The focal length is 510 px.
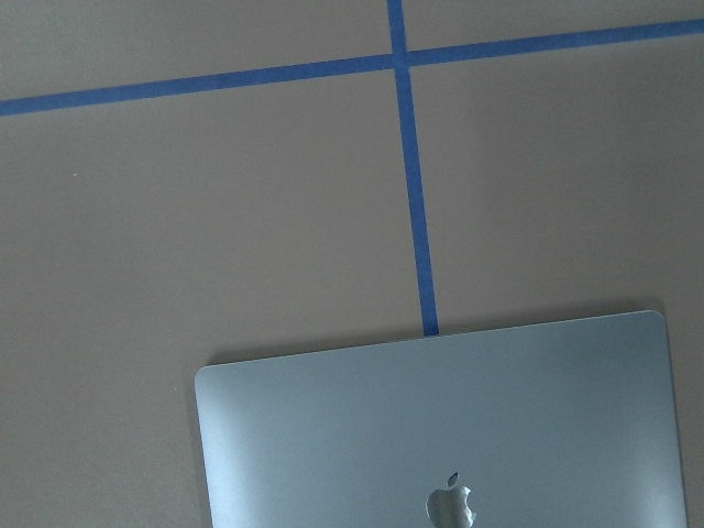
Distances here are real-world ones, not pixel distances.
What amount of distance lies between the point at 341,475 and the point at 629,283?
0.772ft

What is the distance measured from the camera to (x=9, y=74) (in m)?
0.352

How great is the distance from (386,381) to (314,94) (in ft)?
0.662

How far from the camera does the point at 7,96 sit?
351 mm

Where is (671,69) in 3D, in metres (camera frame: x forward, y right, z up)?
(0.350, 0.220, 0.135)

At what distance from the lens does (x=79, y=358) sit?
0.351 meters

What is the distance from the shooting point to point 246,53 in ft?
1.153

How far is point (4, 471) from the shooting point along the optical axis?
0.350m

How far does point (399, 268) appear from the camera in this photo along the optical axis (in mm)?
351

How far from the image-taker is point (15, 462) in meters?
0.350

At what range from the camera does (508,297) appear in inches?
13.77

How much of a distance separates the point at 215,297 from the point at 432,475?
189 mm

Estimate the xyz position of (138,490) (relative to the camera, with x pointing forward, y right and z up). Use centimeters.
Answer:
(35.0, -14.7, -15.4)

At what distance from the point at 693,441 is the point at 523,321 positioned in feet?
0.469

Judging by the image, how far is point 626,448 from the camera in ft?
1.109

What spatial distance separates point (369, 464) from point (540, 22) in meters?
0.323

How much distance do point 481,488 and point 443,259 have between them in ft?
0.508

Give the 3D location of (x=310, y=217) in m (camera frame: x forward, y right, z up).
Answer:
(0.351, -0.028, 0.034)
